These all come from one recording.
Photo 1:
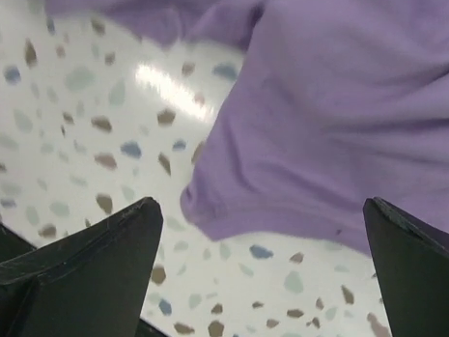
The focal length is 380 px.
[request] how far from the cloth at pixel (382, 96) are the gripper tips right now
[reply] approximately 3.5 inches
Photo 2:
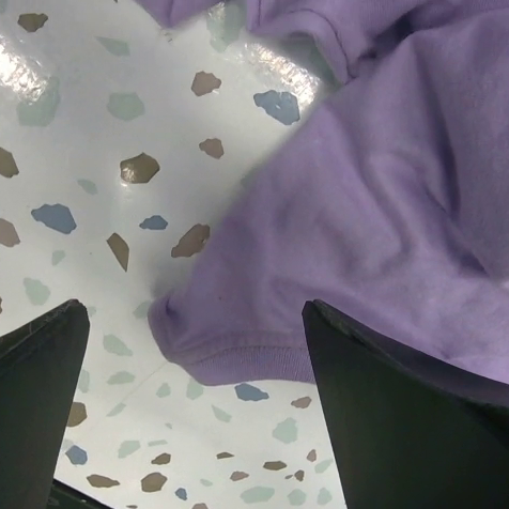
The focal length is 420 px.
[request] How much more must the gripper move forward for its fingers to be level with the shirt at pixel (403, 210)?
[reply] approximately 1.3 inches
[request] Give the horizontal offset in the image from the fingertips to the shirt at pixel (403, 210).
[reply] right by 3.1 inches
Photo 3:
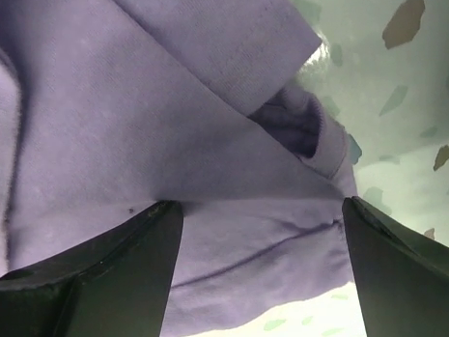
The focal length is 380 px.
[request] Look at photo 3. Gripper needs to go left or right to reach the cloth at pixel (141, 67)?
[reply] left
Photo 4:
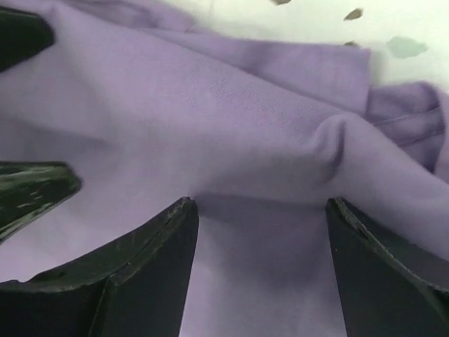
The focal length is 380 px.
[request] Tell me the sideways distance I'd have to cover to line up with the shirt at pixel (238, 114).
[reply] left by 0.3 inches
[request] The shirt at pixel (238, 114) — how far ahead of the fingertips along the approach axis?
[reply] approximately 0.8 inches
